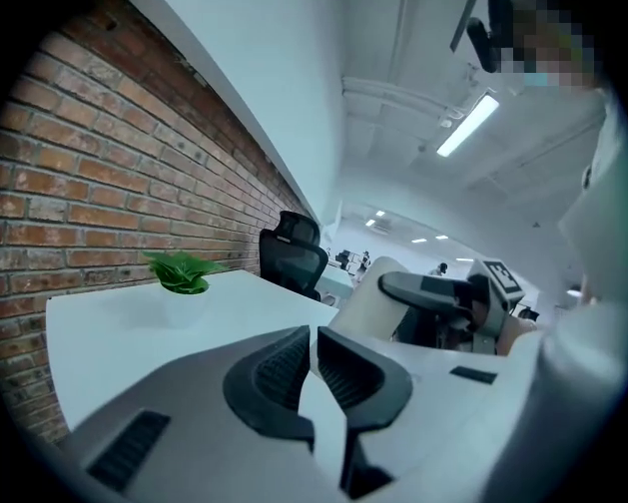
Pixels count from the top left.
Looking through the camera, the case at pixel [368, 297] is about 15.5 centimetres away.
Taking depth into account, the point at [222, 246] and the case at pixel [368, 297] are 84.8 centimetres apart.
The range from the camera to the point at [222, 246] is 77.2 centimetres.
